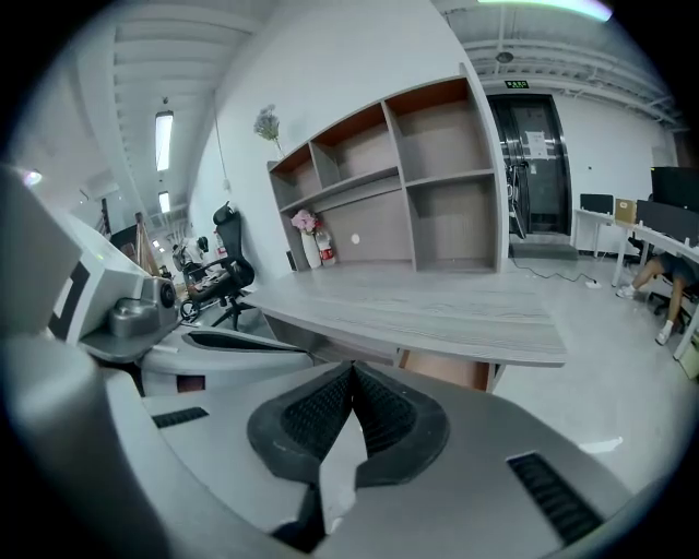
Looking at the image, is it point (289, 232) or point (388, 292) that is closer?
point (388, 292)

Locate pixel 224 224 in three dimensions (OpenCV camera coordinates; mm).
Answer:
(-1312, -580, 1401)

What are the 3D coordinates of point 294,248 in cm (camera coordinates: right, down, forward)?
(-30.4, -17.0, 83.5)

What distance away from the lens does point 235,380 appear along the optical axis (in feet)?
0.228

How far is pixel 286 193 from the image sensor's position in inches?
30.43

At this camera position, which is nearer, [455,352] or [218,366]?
[218,366]

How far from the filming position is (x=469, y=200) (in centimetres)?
44.1

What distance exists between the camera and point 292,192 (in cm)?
79.4

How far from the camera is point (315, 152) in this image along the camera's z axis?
1.746 feet

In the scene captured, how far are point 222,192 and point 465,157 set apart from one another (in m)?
2.143

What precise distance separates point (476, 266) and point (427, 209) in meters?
0.259

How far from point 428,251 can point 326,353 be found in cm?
73.4

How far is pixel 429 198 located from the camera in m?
0.509

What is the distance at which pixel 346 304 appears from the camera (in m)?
0.423

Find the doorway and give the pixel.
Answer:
[534,163]

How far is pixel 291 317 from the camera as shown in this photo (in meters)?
0.431

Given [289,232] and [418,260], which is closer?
[418,260]

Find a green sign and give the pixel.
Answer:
(517, 83)

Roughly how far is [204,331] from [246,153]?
1.521m
